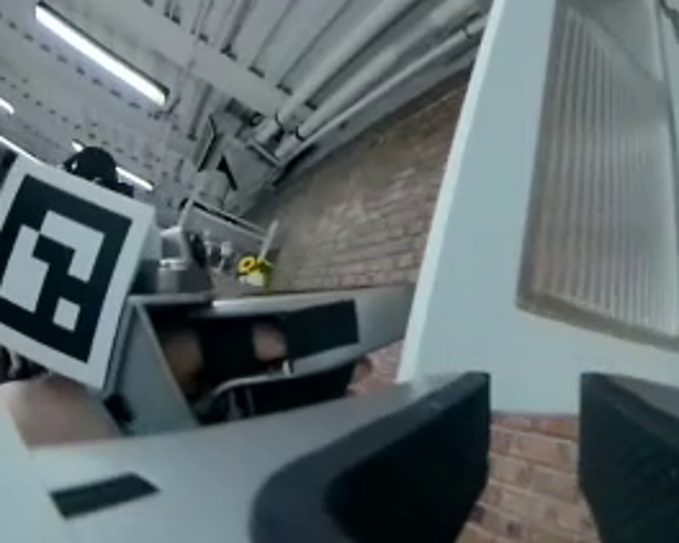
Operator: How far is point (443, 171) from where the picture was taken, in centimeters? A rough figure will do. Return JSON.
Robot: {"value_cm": 135}
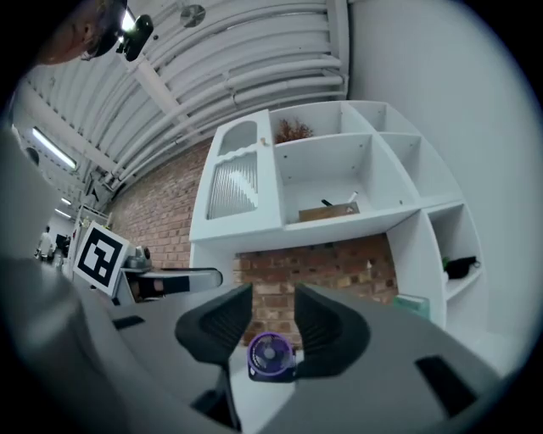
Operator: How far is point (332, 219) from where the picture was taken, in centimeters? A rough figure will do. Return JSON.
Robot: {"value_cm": 30}
